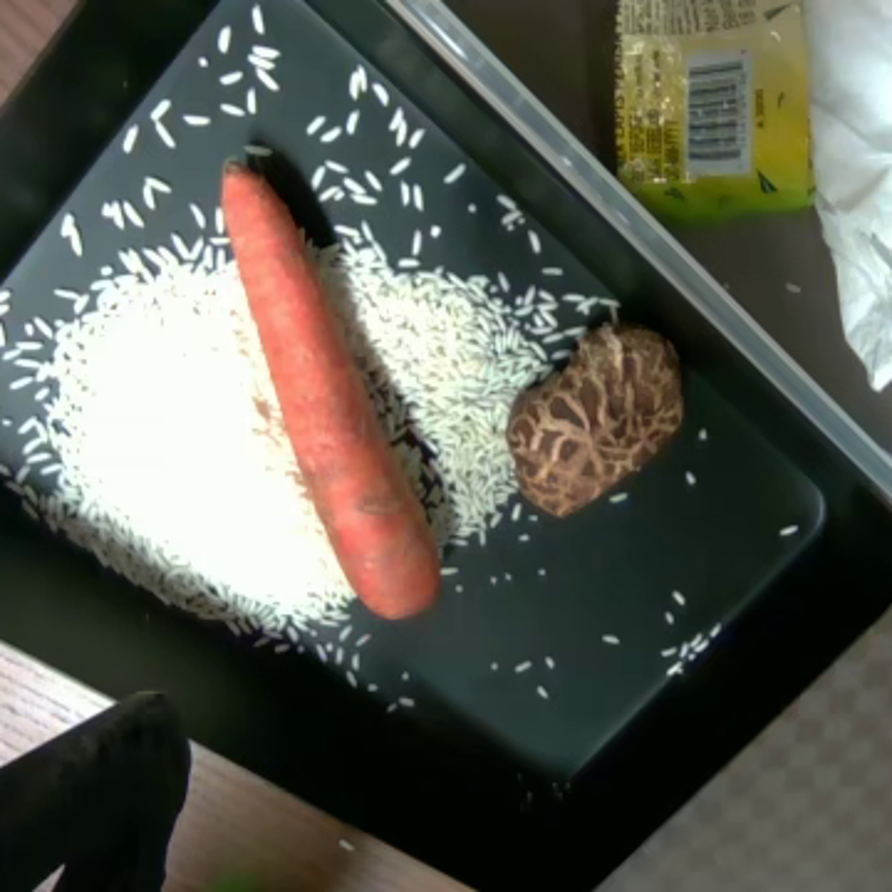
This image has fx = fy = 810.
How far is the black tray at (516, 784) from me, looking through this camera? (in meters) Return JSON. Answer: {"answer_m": 0.309}
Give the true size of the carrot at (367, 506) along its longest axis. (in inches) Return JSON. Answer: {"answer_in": 5.2}
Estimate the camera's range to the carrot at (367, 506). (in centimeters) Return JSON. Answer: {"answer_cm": 22.9}
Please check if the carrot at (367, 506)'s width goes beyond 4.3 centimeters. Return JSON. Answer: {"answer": false}
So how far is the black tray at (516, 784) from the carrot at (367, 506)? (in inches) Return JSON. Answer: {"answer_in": 5.6}
